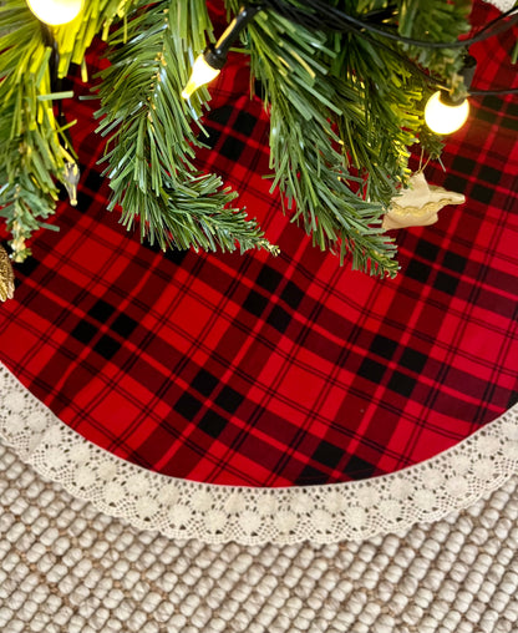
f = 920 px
the round white bulb at [445, 115] width: 0.9 in
camera-to-glowing bulb at [199, 76] distance: 19.2 in
the round white bulb at [445, 115] distance to camera: 20.4 in
Distance (the glowing bulb at [199, 76], the round white bulb at [445, 115]): 5.5 in
